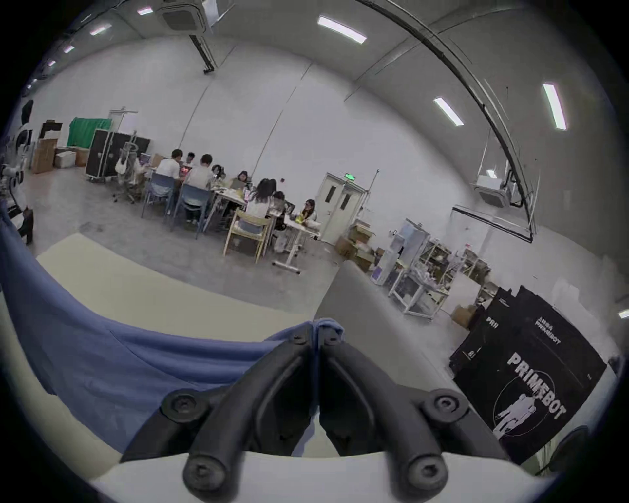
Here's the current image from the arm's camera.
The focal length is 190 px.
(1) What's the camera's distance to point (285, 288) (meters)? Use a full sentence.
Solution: In this image, the depth of point (285, 288) is roughly 2.57 m.
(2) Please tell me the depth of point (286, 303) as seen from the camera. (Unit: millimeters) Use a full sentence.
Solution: Point (286, 303) is at a depth of 2253 mm.
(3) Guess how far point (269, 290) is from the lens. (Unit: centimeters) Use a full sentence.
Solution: Relative to the camera, point (269, 290) sits at a depth of 233 cm.
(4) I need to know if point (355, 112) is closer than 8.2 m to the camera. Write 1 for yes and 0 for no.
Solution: 1
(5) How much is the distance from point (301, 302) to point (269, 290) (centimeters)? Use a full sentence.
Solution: The 3D distance between point (301, 302) and point (269, 290) comes to 45 cm.
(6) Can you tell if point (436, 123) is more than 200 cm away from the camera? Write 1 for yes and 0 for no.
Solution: 1
